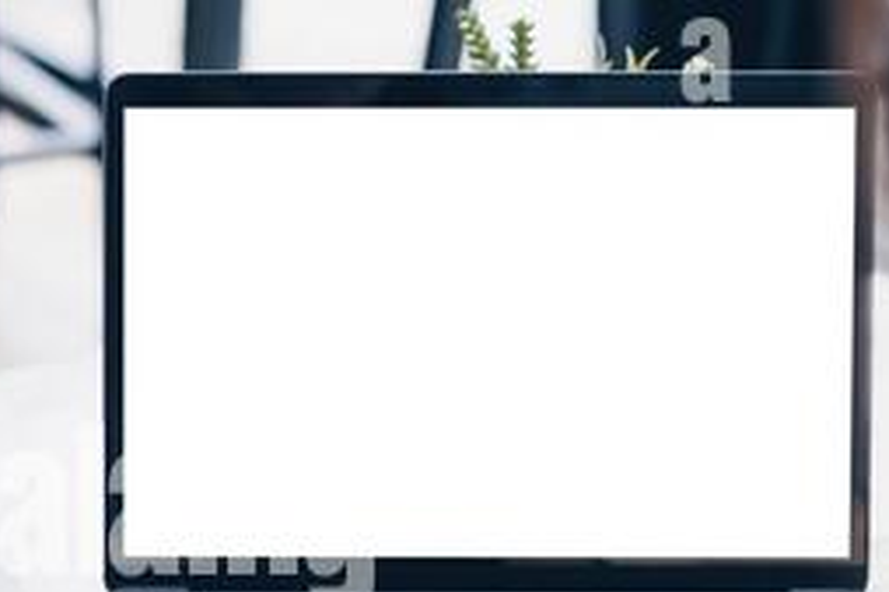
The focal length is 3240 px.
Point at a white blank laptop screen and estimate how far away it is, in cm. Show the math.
Location: (488, 334)
Opposite edges: (131, 327), (852, 334)
Span in pixels = √((852 - 131)² + (334 - 327)²) = 721 px
Real span ≈ 27.9 cm
Depth = focal length × real span / span in pixels = 3240 × 27.9 / 721 = 125.4 cm
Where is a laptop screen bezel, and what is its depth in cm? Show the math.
Location: (477, 96)
Opposite edges: (106, 299), (869, 334)
Span in pixels = √((869 - 106)² + (334 - 299)²) = 764 px
Real span ≈ 29.4 cm
Depth = focal length × real span / span in pixels = 3240 × 29.4 / 764 = 124.7 cm
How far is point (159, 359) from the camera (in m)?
1.244
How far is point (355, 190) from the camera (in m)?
1.245
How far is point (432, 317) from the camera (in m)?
1.253
